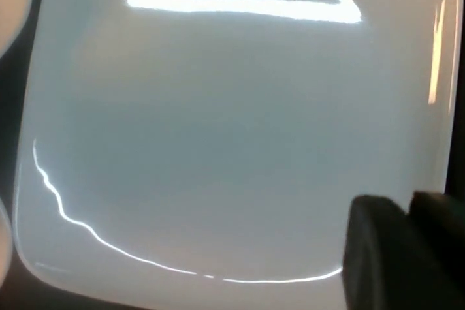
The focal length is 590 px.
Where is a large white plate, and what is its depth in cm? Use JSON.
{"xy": [241, 95], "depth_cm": 34.9}
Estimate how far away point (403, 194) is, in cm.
34.3
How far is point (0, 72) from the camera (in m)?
0.35
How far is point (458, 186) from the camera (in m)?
0.33
